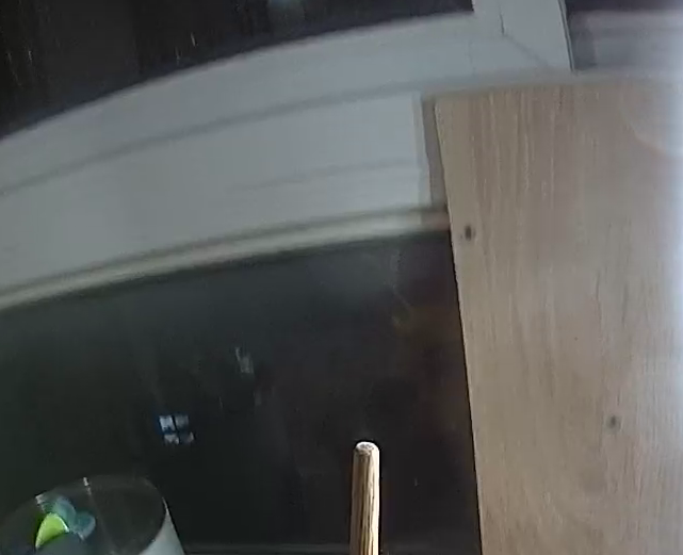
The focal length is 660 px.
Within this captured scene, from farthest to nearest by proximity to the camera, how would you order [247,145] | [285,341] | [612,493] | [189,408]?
[189,408], [285,341], [247,145], [612,493]

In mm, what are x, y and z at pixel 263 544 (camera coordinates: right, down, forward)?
(-77, 258, 597)

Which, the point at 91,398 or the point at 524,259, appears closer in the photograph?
the point at 524,259

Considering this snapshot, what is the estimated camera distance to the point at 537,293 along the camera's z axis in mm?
379

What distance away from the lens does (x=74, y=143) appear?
1.541 feet

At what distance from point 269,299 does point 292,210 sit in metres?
0.113

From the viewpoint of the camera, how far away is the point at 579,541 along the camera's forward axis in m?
0.387

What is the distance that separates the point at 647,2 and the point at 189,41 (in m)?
0.322

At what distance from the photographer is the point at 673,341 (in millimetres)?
358

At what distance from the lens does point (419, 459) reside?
0.533m

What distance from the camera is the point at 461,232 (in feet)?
1.273

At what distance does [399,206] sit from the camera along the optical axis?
422mm

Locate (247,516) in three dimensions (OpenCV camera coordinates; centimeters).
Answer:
(-9.1, 22.6, 59.3)

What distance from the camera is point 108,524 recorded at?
0.464 meters

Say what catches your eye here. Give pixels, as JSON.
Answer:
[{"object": "wooden chopstick", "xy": [362, 507]}]

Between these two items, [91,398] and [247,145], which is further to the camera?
[91,398]

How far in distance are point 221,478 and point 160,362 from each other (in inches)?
4.92

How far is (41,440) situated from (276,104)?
44.6 centimetres
